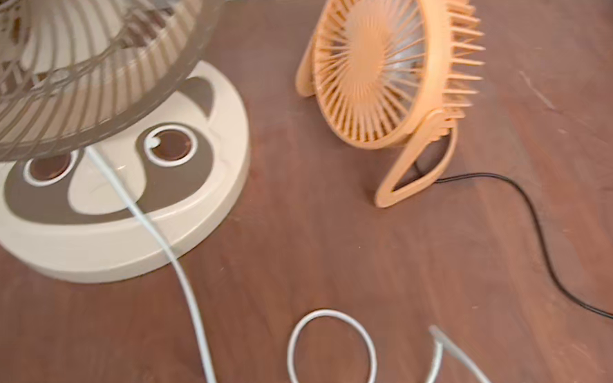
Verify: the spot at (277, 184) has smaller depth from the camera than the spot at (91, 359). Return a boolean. false
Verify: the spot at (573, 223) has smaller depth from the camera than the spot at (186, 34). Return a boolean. false
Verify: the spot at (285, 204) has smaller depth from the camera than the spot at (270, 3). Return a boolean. true
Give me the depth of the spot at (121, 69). 27.3 cm
